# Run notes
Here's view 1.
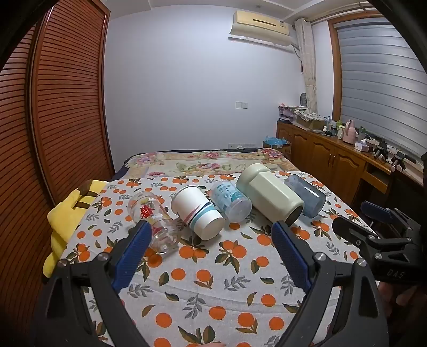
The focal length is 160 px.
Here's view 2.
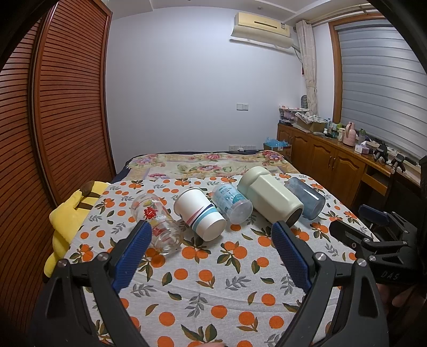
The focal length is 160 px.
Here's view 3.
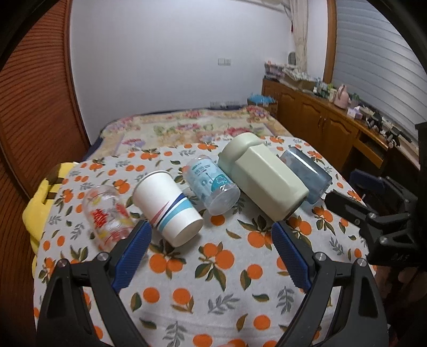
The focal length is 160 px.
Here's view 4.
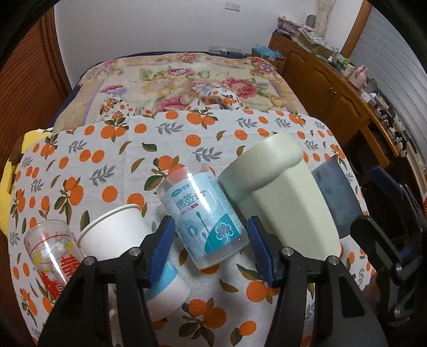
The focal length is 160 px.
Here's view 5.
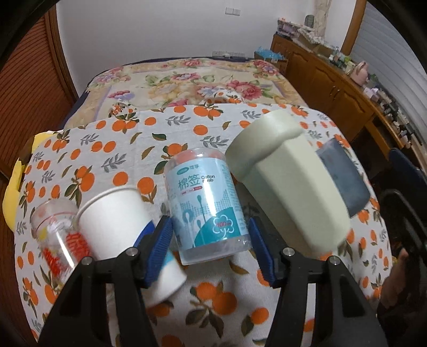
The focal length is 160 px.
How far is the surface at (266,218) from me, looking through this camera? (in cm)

17.7

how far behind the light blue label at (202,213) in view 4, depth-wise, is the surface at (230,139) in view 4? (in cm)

11.2

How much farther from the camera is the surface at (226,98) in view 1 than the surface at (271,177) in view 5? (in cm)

190.7

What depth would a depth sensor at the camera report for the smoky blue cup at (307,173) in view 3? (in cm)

24.7

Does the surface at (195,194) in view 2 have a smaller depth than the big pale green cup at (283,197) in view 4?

Nope.

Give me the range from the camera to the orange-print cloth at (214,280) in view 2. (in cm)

20.5

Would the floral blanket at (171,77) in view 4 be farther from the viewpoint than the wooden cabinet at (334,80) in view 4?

Nope.

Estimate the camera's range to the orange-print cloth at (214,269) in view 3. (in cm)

18.0

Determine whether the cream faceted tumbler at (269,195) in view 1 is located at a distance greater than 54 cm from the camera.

Nope.

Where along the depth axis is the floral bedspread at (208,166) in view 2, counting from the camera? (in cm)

127.4

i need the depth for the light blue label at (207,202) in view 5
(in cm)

10.7

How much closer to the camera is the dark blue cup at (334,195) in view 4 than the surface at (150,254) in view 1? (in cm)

7.6

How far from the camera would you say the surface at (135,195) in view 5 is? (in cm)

11.3

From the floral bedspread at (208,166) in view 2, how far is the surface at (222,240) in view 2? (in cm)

101.5

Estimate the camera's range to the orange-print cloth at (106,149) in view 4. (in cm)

19.0

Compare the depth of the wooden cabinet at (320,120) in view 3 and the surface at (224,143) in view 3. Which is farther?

wooden cabinet at (320,120) in view 3

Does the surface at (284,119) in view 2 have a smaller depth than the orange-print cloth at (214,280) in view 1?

Nope.

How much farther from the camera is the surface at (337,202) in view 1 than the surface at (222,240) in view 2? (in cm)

8.1

